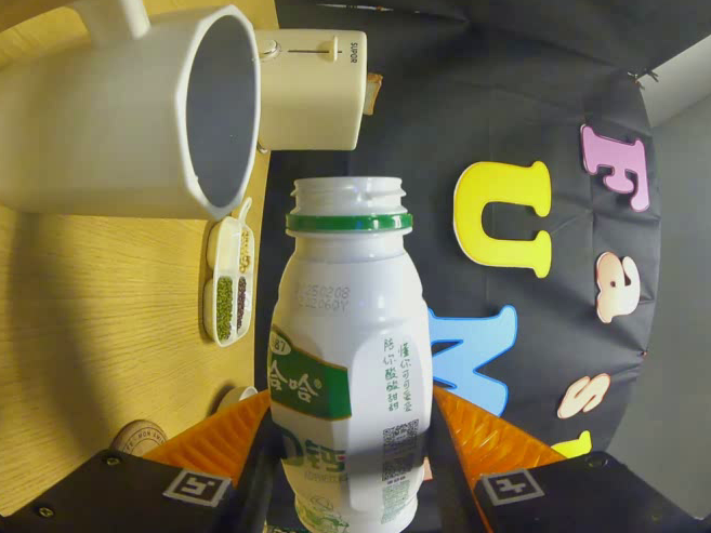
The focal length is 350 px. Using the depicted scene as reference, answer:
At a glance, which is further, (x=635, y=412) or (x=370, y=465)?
(x=635, y=412)

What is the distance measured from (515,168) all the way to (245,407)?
1.04 metres

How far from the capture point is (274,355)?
0.358 ft

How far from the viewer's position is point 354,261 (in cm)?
10.1

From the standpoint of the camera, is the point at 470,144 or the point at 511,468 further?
the point at 470,144

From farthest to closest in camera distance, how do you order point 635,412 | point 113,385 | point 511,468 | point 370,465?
point 635,412 > point 113,385 > point 370,465 > point 511,468

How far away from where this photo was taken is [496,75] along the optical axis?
94.2 centimetres

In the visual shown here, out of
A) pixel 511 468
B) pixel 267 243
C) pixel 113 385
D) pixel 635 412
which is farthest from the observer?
pixel 635 412

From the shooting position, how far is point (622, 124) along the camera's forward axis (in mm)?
997

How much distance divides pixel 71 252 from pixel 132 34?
0.17 meters

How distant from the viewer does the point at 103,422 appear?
0.18 m

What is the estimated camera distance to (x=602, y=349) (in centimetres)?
93.6

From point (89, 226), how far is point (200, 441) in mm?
188

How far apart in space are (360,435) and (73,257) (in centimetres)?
20.8

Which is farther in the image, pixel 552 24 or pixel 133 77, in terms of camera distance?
pixel 552 24

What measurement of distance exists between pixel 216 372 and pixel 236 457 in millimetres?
378

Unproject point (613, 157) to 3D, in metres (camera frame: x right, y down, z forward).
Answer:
(0.942, -0.446, 0.985)

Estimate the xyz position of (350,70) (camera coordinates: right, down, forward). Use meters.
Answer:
(-0.009, -0.333, 0.452)

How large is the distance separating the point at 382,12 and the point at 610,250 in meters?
1.21

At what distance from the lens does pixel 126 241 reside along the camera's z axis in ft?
0.79

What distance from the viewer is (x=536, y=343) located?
90.2 cm

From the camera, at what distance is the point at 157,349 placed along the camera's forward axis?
0.29 m

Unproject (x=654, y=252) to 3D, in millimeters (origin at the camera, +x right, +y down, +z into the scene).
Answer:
(1135, -46, 995)
